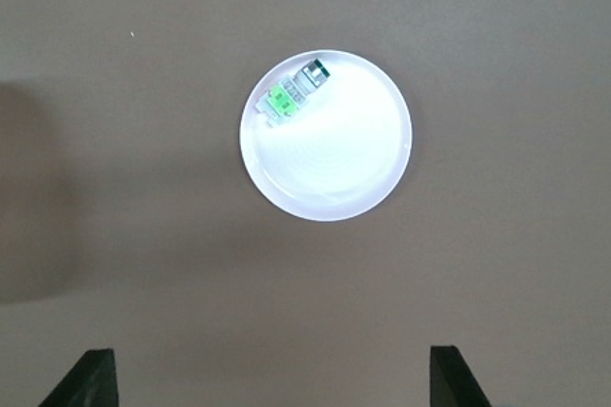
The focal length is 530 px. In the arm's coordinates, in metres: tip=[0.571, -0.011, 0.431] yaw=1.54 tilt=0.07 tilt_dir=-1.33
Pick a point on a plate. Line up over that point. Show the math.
Plate: pixel (325, 165)
Spot straight below the gripper: (321, 166)
Error right in the picture ≈ 0.005 m
Error up in the picture ≈ 0.001 m
Picture right, in the arm's axes = (cos(yaw), sin(yaw)) = (cos(1.54), sin(1.54)) = (0.031, 1.000)
Picture up, in the arm's axes = (-sin(yaw), cos(yaw)) = (-1.000, 0.031)
Move = error right × picture right + error up × picture up = 0.005 × (0.031, 1.000) + 0.001 × (-1.000, 0.031) = (-0.001, 0.005) m
New position = tip + move = (0.571, -0.011) + (-0.001, 0.005) = (0.570, -0.006) m
Distance to move = √((-0.001)² + 0.005²) = 0.005 m
Lined up before moving (within 0.02 m)? 0.005 < 0.02, so yes
